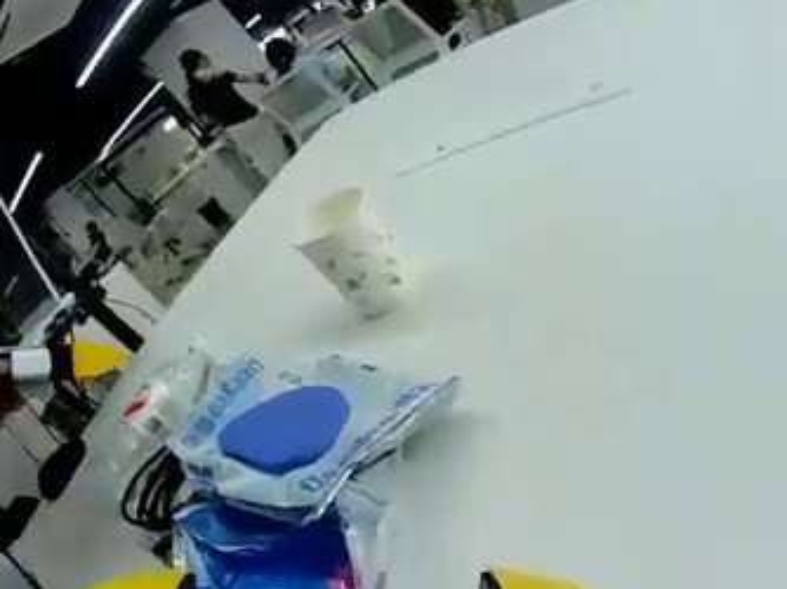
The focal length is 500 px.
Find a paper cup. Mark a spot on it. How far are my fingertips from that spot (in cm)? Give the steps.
Where the fingertips would meet: at (367, 556), depth: about 12.8 cm
Paper cup: at (345, 243), depth: about 32.9 cm
Forward = object depth - fingertip depth = 32.9 - 12.8 = 20.1 cm
Right of the fingertips: about 0.2 cm
Down from the fingertips: about -12.9 cm
Distance = sqrt(forward^2 + right^2 + down^2) = sqrt(20.1^2 + 0.2^2 + (-12.9)^2) = 23.9 cm
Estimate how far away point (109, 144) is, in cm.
472.5
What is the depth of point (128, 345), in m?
0.890
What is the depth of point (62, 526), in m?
0.506
